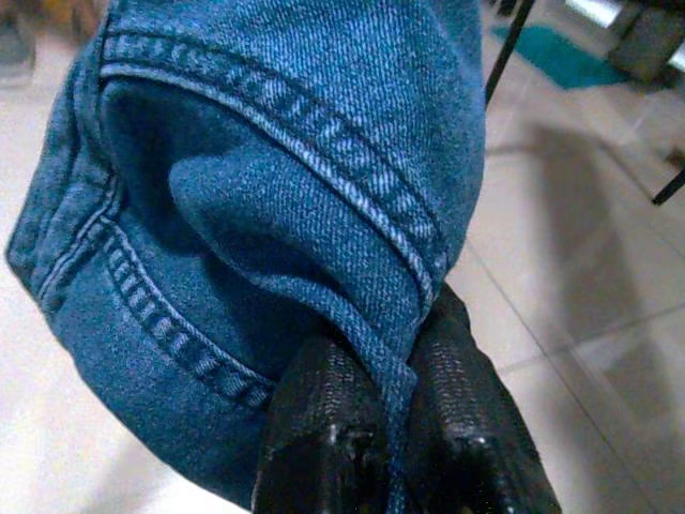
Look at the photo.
Q: Estimate, in the real 3D scene, the distance from the spot at x=88, y=333 to the spot at x=349, y=354.
A: 8.5 cm.
Q: Which is nearer to the camera, would you say: the spot at x=122, y=259 or the spot at x=229, y=31?
A: The spot at x=229, y=31.
Q: Estimate the distance from the camera to the spot at x=88, y=333.
A: 11.6 cm.
Q: Tell me which of the spot at x=572, y=353 and the spot at x=299, y=193 sits nearer to the lens.
A: The spot at x=299, y=193.
Q: Quick check: how far is the spot at x=572, y=353 from the spot at x=299, y=193?
A: 98.2 cm.
Q: Check whether the distance from the camera to the spot at x=240, y=209 is below 20 cm.
A: Yes.
Q: How far back from the lens is the spot at x=349, y=354?
A: 6.7 cm.
